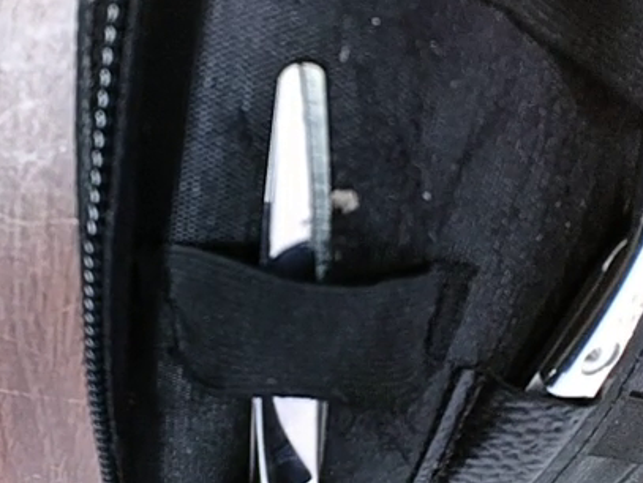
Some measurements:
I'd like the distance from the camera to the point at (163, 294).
6.1 centimetres
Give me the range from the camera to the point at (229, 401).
7.3 centimetres
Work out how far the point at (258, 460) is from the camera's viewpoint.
7.4 centimetres
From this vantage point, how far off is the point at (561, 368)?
7.1 centimetres
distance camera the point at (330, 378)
6.1 centimetres
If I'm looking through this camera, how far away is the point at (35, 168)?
5.8 centimetres
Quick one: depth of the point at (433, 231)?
6.2 centimetres
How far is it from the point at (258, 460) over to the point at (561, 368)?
4.6 centimetres
